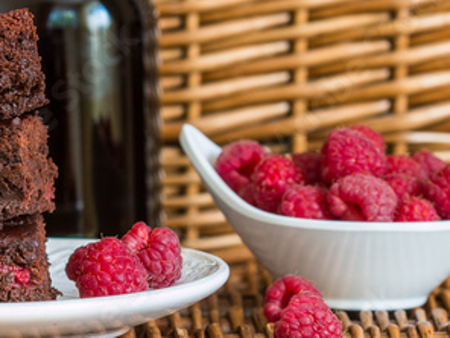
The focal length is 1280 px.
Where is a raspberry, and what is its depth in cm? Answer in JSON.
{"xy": [105, 270], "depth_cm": 35.9}
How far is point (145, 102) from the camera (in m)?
0.468
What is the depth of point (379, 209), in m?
0.385
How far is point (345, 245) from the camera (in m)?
0.387
